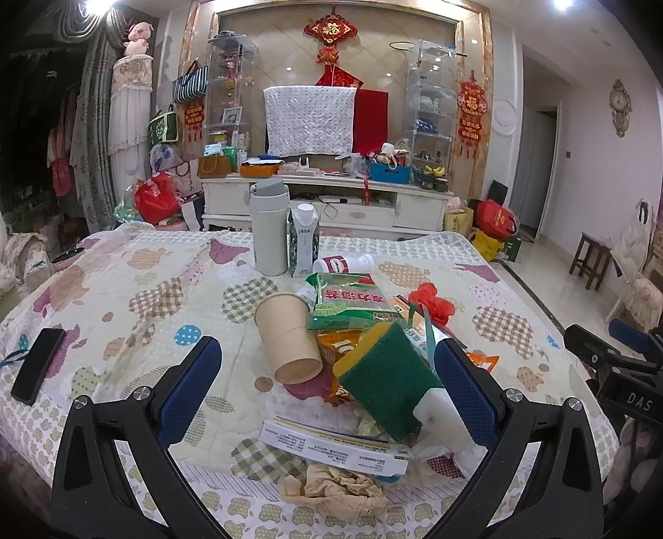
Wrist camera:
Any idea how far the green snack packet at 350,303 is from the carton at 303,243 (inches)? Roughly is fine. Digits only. 7
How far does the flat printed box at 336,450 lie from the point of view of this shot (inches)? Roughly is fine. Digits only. 6
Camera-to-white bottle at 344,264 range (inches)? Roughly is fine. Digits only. 17
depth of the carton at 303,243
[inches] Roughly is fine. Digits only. 17
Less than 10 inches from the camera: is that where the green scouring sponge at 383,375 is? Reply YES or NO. YES
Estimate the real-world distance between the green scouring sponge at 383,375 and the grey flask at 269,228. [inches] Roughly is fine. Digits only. 13
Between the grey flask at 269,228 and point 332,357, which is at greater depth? grey flask at 269,228
